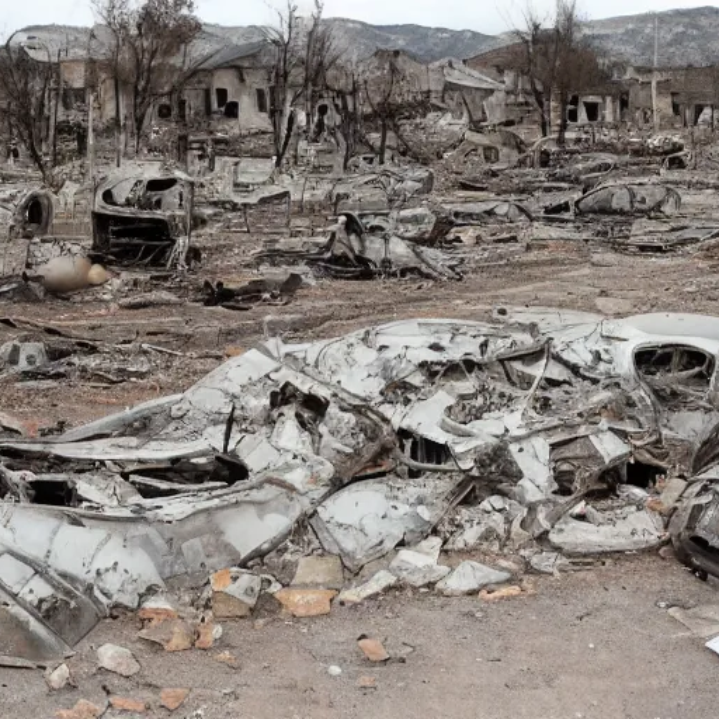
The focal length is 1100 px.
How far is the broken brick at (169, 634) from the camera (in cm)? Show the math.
Endpoints: (137, 634), (194, 634)
Real size ≈ 25.7 cm
Size in pixels = 194 - 137 = 57 px
Depth = focal length * real size / size in pixels = 1100 * 25.7 / 57 = 496.0 cm
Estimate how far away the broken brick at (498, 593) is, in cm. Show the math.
Endpoints: (478, 597), (523, 588)
Real size ≈ 23.2 cm
Size in pixels = sqrt((523 - 478)^2 + (597 - 588)^2) = 46 px
Depth = focal length * real size / size in pixels = 1100 * 23.2 / 46 = 554.8 cm
